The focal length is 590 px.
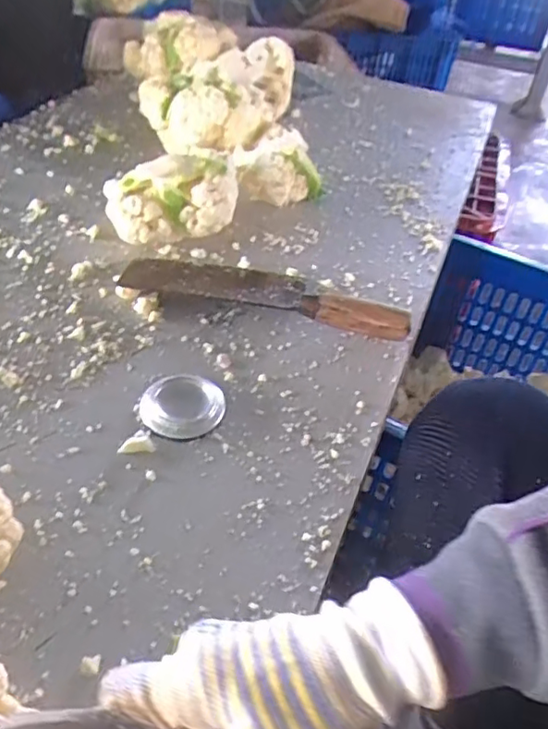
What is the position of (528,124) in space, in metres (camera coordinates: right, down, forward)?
(0.928, -0.877, 2.165)

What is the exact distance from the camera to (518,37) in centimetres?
201.3

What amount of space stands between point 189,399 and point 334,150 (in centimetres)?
49.9

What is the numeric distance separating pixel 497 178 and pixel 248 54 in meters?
0.403

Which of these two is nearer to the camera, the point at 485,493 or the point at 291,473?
the point at 485,493

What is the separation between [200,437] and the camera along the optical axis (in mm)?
440

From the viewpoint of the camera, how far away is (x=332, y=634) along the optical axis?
9.82 inches

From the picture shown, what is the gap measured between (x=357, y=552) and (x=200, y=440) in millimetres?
305

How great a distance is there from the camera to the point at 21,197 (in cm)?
65.7

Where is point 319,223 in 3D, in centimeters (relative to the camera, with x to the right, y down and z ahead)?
(5.1, -15.9, 66.6)

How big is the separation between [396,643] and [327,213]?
526 mm

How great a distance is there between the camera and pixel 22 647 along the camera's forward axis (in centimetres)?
32.5

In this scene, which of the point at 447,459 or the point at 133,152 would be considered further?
the point at 133,152

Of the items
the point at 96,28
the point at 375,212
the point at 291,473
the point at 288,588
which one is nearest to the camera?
the point at 288,588

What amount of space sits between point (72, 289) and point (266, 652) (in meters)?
0.407

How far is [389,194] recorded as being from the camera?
74.1 centimetres

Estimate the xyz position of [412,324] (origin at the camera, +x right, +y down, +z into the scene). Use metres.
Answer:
(0.126, -0.036, 0.537)

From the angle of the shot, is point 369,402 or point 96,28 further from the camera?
point 96,28

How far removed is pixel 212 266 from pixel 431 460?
0.331m

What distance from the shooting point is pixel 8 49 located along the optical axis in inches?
49.46

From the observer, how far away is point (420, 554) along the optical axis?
356mm

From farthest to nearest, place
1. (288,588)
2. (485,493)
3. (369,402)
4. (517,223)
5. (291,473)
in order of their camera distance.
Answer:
(517,223) → (369,402) → (291,473) → (288,588) → (485,493)

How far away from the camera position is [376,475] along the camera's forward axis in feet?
1.829
